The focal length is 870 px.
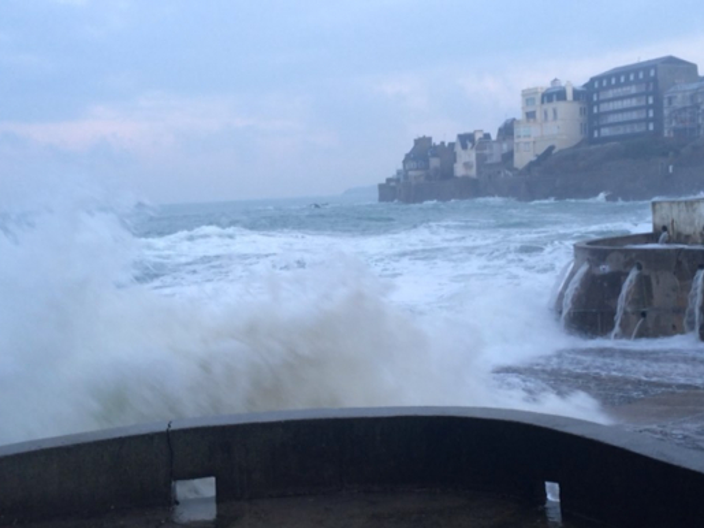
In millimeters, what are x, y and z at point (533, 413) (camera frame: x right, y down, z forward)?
(849, 699, 4047)

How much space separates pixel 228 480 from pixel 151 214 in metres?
6.62

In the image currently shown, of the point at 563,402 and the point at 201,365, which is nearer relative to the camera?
the point at 201,365

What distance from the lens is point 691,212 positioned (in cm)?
1496

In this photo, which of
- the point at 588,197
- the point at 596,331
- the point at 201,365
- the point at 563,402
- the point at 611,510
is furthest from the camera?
the point at 588,197

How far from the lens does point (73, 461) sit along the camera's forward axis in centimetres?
385

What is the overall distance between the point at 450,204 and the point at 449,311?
62.8m

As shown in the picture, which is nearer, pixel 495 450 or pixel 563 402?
pixel 495 450

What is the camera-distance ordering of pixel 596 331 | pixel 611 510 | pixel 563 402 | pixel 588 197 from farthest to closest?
pixel 588 197 > pixel 596 331 > pixel 563 402 > pixel 611 510

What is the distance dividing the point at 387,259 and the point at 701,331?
48.5 feet

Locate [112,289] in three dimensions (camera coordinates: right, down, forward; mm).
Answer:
(-2052, 217, 7539)

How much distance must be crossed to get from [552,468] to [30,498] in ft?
7.42

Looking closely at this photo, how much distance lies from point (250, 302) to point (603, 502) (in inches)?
189

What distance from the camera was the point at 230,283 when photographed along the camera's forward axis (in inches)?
652

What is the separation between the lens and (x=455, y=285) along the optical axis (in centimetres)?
1933

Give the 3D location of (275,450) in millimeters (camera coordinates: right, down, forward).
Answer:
(-356, 868, 4063)

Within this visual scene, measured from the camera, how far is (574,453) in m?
3.64

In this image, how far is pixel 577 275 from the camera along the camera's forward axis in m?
14.5

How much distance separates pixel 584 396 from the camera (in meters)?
9.21

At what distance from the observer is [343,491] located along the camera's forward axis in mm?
4093

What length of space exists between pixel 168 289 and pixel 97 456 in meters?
14.9

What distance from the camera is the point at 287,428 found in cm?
405

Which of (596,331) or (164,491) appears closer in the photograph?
(164,491)
